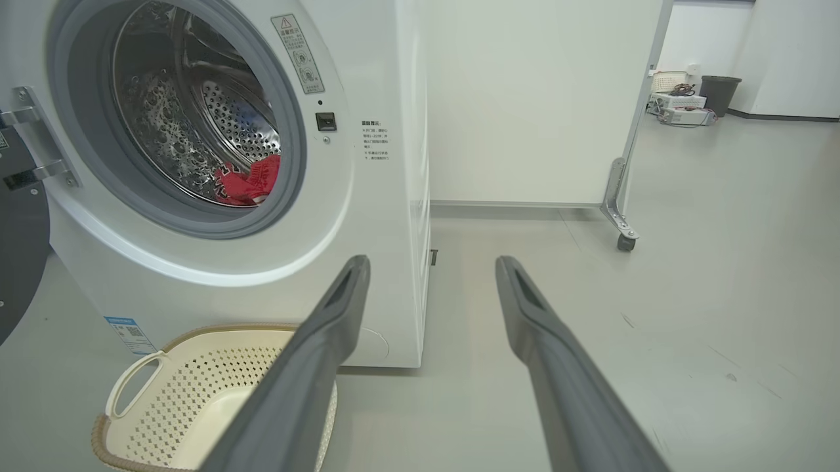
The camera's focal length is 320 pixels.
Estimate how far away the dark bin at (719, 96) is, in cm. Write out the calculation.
Actual size ≈ 20.7 cm
Edges: (700, 93), (731, 98)
Apparent size = √((731 − 700)² + (98 − 93)²) = 31 px
Depth = focal length × actual size ÷ apparent size = 320 × 20.7 ÷ 31 = 213.7 cm
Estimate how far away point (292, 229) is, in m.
0.45
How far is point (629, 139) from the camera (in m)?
0.90
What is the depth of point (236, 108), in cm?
68.7
